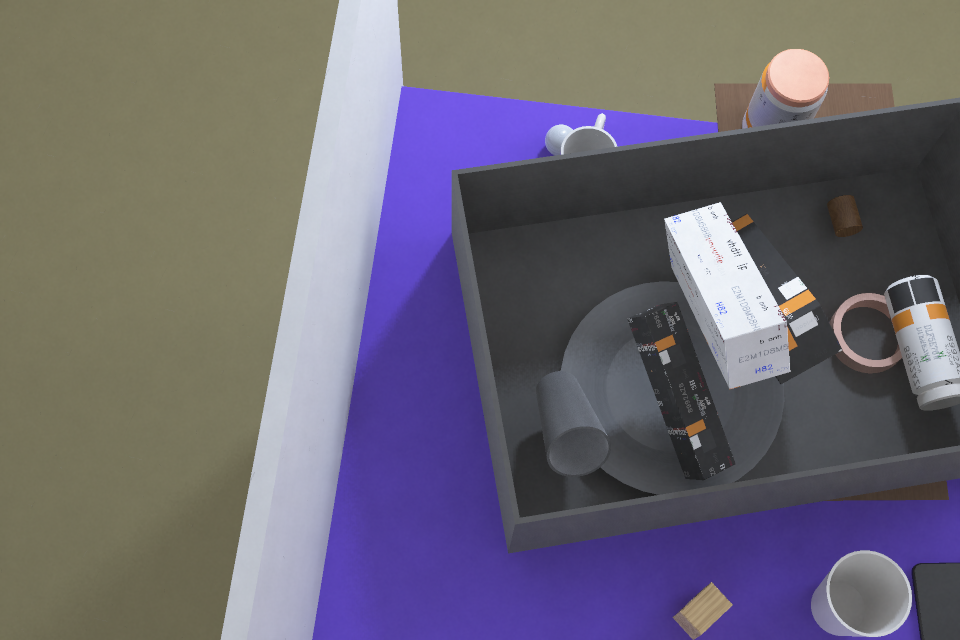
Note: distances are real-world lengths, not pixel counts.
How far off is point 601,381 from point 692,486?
6.35 inches

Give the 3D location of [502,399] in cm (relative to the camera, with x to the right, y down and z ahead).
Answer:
(2.6, 9.3, 150.7)

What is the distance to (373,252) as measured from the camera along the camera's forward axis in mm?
1558

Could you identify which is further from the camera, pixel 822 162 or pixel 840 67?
pixel 840 67

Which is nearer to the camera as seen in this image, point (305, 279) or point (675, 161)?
point (305, 279)

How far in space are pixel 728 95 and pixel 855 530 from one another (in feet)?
1.88

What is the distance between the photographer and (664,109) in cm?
259.0

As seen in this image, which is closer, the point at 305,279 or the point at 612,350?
the point at 305,279

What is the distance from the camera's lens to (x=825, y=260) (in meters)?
1.58

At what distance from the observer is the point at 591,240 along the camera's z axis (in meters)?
1.58

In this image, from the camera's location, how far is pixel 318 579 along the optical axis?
140.5 cm

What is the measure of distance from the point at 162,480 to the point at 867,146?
138.4 cm

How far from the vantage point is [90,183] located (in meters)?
2.51

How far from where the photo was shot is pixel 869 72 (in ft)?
8.62

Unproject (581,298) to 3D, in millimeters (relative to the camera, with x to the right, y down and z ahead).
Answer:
(123, -26, 1553)

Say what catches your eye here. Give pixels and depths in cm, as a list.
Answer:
- box (681, 391): 141.7 cm
- jar (925, 340): 145.5 cm

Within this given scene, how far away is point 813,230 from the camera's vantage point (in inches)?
62.59

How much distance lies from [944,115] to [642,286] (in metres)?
0.40
